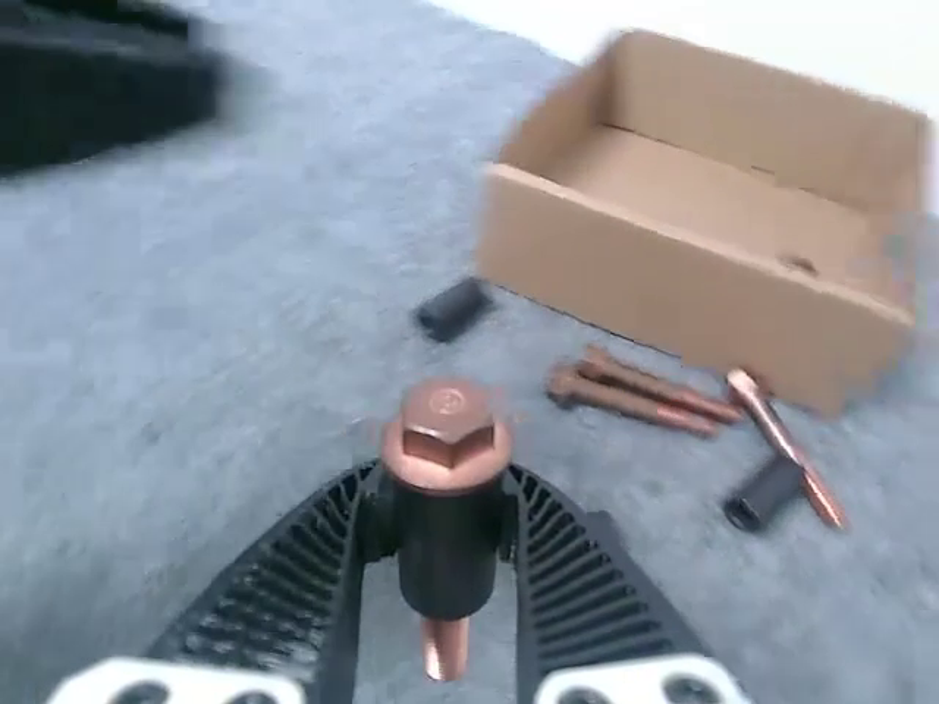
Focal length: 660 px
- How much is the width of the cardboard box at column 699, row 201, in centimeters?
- roughly 18.7 cm
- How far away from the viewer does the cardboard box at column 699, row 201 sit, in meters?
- roughly 0.380 m
